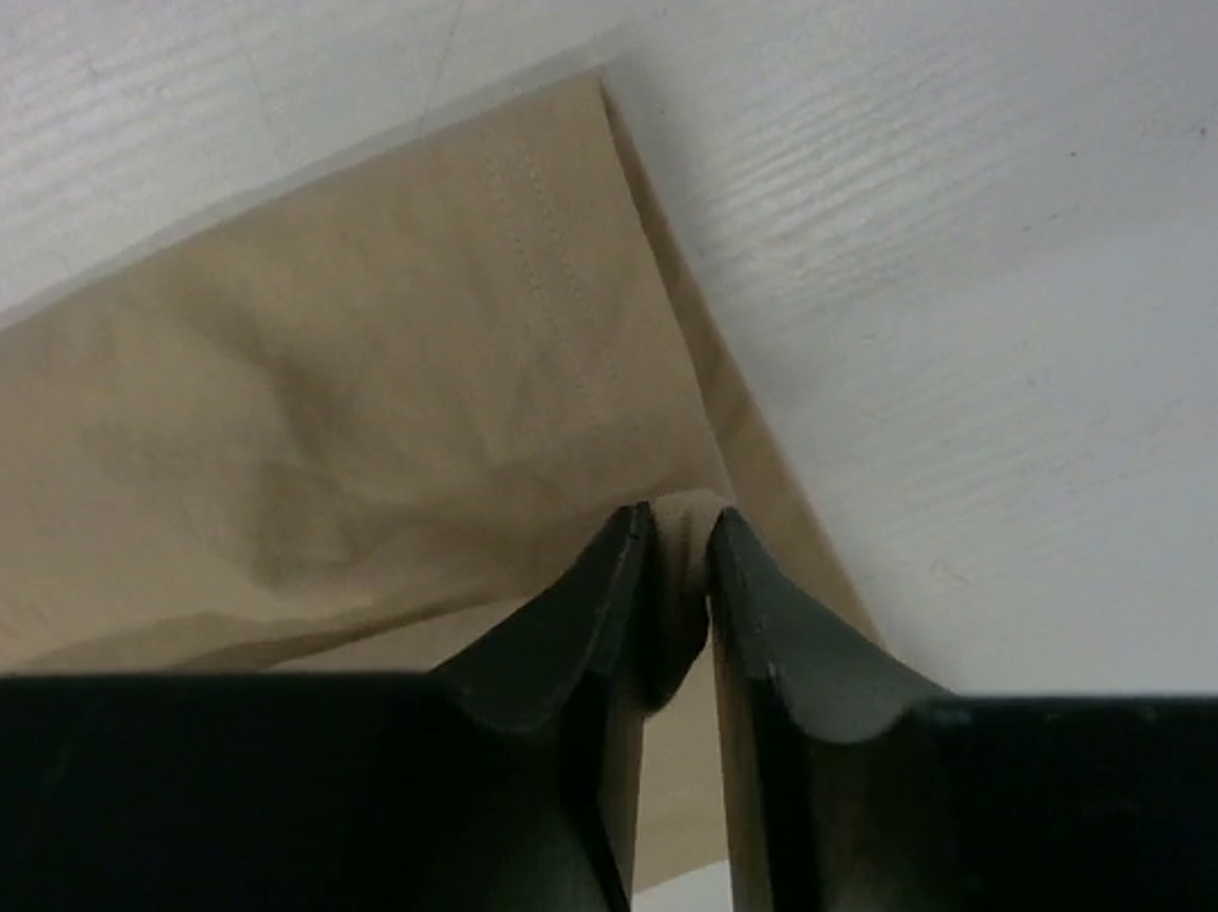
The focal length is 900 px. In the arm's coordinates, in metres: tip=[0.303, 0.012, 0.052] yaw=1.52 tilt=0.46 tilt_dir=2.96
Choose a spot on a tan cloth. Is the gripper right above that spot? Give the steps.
Tan cloth: pixel (323, 434)
Spot straight below the gripper: (669, 437)
Offset right in the picture ≈ -0.069 m
Offset up in the picture ≈ 0.002 m
Picture right, in the arm's axes = (cos(yaw), sin(yaw)) = (cos(1.52), sin(1.52)) = (0.051, 0.999)
Picture up, in the arm's axes = (-sin(yaw), cos(yaw)) = (-0.999, 0.051)
Move = offset right * picture right + offset up * picture up = -0.069 * (0.051, 0.999) + 0.002 * (-0.999, 0.051) = (-0.006, -0.069) m
Goal = tip + move = (0.303, 0.012) + (-0.006, -0.069) = (0.297, -0.057) m
Distance to move = sqrt((-0.006)^2 + (-0.069)^2) = 0.069 m
Lined up (within 0.02 m)? 0.069 >= 0.02, so no
